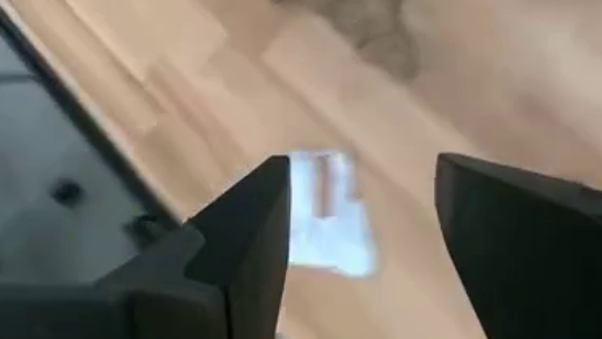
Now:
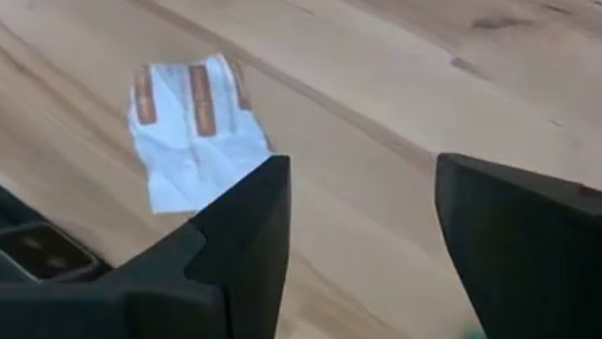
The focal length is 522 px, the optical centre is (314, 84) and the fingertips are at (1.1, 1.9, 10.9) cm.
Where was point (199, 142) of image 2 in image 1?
[315, 220]
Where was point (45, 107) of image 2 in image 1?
[205, 154]
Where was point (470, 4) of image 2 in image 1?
[554, 158]
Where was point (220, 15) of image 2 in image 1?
[348, 119]
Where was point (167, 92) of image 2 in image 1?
[298, 173]
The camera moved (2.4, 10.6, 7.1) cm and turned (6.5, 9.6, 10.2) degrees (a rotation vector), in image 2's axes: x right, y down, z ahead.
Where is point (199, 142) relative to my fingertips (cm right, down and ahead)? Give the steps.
Same point in image 1: (315, 220)
Lens distortion: small
With the camera's turn undone = (315, 220) rotated by (-6.5, -9.6, -10.2) degrees = (256, 293)
Parallax in y = 293 − 142 = 151 px
Pixels from centre = 293 − 84 = 209 px
Depth = (focal length × move down − pixels from centre × move ahead) / parallax = (522 × 10.6 − 209 × 7.1) / 151 = (5533.2 − 1483.9) / 151 = 4049.3 / 151 = 26.8 cm
Right of the camera = (x − centre x) × depth / focal length = (199 − 314) × 26.8 / 522 = -5.9 cm
Down from the camera = (y − centre y) × depth / focal length = (142 − 84) × 26.8 / 522 = 3.0 cm
Offset = (right, down, depth) − fingertips = (-5.9, 3.0, 26.8) − (1.1, 1.9, 10.9) = (-7.0, 1.1, 15.9) cm
Between the fingers? no
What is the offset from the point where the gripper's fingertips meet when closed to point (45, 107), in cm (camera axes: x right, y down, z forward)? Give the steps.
Same point in image 1: (205, 154)
Lens distortion: small
With the camera's turn undone = (205, 154) rotated by (-6.5, -9.6, -10.2) degrees = (127, 248)
Parallax in y = 248 − 107 = 141 px
Pixels from centre = 248 − 84 = 164 px
Depth = (focal length × move down − pixels from centre × move ahead) / parallax = (522 × 10.6 − 164 × 7.1) / 141 = (5533.2 − 1164.4) / 141 = 4368.8 / 141 = 31.0 cm
Right of the camera = (x − centre x) × depth / focal length = (45 − 314) × 31.0 / 522 = -16.0 cm
Down from the camera = (y − centre y) × depth / focal length = (107 − 84) × 31.0 / 522 = 1.4 cm
Offset = (right, down, depth) − fingertips = (-16.0, 1.4, 31.0) − (1.1, 1.9, 10.9) = (-17.1, -0.5, 20.1) cm
Between the fingers? no
